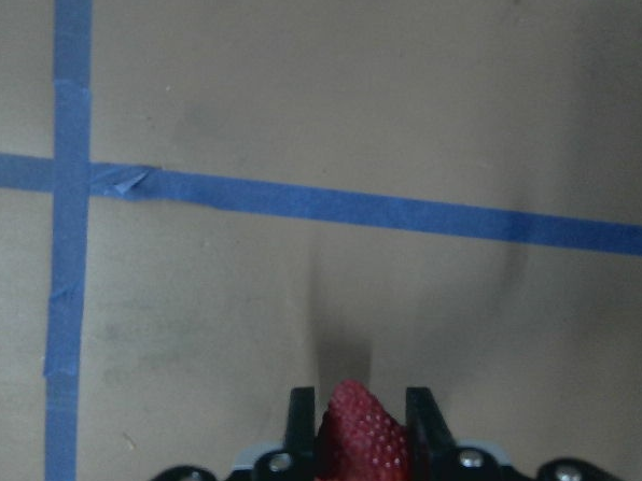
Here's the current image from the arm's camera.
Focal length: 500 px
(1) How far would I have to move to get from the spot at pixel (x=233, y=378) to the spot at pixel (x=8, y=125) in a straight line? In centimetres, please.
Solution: 10.1 cm
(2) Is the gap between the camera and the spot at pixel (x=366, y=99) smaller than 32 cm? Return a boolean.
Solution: true
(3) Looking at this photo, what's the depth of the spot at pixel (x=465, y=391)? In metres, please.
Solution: 0.172 m
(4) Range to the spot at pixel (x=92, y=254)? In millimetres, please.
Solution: 152 mm
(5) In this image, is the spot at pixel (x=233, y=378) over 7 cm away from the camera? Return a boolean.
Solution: true
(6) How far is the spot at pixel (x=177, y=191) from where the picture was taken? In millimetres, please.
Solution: 150 mm
